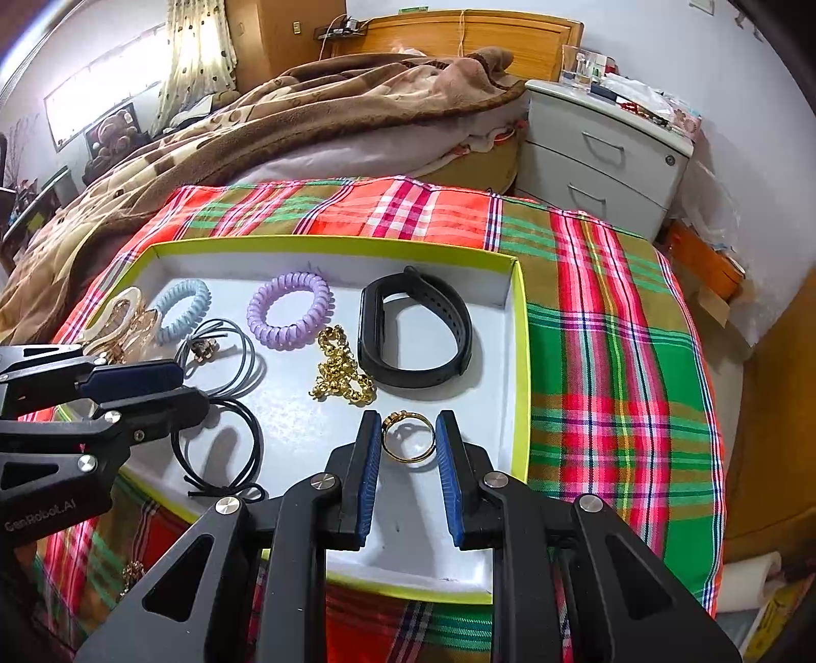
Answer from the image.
Which is farther out, the black wristband or the brown blanket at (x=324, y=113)? The brown blanket
How wide is the black wristband from the gripper's point of view? Around 5.2 cm
depth from camera for the plaid cloth Around 12.5 cm
how far away is the brown blanket at (x=324, y=113) from the plaid cloth at (x=625, y=424) Around 59.2 cm
